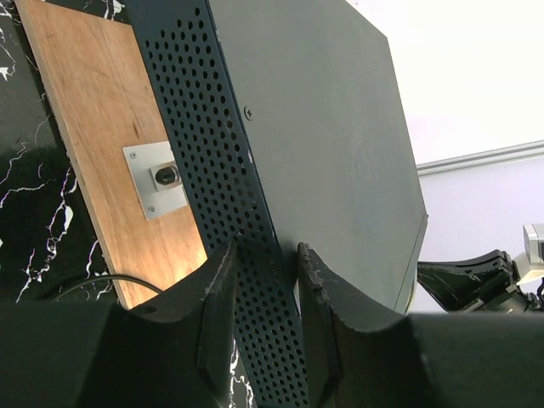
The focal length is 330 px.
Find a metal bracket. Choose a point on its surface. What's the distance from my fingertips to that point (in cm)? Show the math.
Where the fingertips would meet: at (269, 250), depth ≈ 14.9 cm
Metal bracket: at (146, 159), depth ≈ 45.2 cm
Ahead = object depth - fingertip depth = 45.2 - 14.9 = 30.3 cm
Right of the fingertips ≈ -17.1 cm
Down from the fingertips ≈ -8.5 cm
Straight-line distance = √(ahead² + right² + down²) = √(30.3² + (-17.1)² + (-8.5)²) = 35.8 cm
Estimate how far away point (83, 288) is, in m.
0.367
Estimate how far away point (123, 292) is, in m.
0.395
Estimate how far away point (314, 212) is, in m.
0.176
